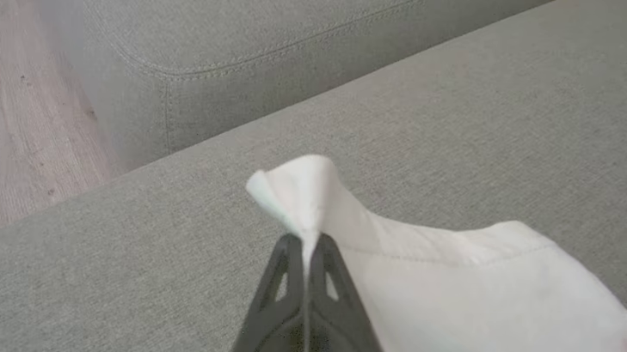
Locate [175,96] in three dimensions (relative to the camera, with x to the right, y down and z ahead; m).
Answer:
(-0.117, -0.067, 0.359)

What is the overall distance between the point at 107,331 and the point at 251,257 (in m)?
0.07

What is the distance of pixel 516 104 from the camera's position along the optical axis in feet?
0.87

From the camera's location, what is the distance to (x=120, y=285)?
182mm

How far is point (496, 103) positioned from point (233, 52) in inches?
8.54

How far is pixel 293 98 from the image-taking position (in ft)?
1.28

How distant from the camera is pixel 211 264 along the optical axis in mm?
188

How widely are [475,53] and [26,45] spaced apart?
39.87 inches

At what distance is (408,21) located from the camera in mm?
435

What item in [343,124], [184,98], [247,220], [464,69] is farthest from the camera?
[184,98]

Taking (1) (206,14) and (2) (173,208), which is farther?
(1) (206,14)

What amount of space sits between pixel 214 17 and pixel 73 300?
0.916ft

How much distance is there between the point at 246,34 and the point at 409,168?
0.719ft

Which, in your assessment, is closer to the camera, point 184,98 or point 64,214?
point 64,214

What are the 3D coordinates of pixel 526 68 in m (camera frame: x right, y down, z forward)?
(0.146, -0.074, 0.296)

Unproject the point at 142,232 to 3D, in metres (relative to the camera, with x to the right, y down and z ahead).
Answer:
(-0.085, 0.028, 0.205)

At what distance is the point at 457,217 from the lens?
0.20 meters

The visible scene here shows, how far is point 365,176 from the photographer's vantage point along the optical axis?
0.736 feet

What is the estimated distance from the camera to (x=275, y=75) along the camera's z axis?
37.9 centimetres

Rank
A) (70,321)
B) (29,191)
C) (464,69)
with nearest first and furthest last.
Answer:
(70,321) → (464,69) → (29,191)

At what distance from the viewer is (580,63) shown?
29.9 cm

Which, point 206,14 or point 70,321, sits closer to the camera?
point 70,321
